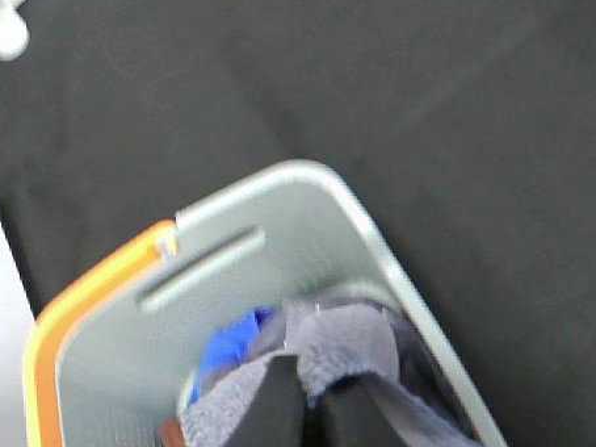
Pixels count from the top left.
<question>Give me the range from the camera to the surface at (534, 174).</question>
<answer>58 cm</answer>
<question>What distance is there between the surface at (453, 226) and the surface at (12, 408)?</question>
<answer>42 cm</answer>
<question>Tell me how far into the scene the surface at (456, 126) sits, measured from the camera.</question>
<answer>63 cm</answer>
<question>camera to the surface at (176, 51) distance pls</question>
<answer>81 cm</answer>
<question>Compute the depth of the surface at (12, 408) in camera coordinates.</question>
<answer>55 cm</answer>
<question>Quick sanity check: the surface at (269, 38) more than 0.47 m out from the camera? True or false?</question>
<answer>true</answer>
